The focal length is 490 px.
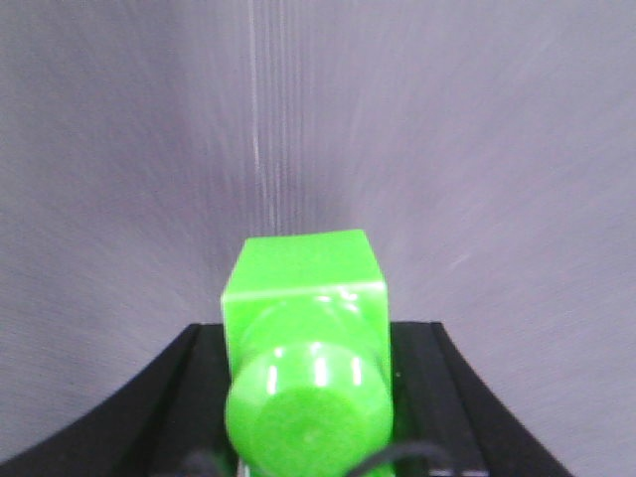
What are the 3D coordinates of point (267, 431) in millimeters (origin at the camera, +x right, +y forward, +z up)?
(-6, 81, -36)

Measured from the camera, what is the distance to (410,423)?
79mm

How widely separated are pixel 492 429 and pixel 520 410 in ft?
0.43

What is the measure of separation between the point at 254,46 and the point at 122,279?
0.10 metres

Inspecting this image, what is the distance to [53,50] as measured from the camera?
0.552ft

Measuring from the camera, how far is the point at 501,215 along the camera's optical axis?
180mm

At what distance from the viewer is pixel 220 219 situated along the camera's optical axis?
0.18 meters

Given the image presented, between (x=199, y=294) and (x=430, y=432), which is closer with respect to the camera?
(x=430, y=432)

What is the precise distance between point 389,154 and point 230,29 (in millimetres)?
71

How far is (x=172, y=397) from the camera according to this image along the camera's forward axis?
84 mm

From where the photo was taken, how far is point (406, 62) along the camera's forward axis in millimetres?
172

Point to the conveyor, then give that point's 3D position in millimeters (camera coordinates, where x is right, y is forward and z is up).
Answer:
(446,148), at (50, 178, 24)

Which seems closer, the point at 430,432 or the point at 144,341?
the point at 430,432

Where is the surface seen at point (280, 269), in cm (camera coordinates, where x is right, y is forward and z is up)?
(-0.5, 10.1, -1.1)

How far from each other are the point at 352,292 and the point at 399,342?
0.02 m

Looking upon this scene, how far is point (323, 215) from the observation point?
17.6 cm

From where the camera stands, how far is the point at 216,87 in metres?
0.17

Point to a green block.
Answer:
(303, 287)

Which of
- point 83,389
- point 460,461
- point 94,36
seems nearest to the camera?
point 460,461
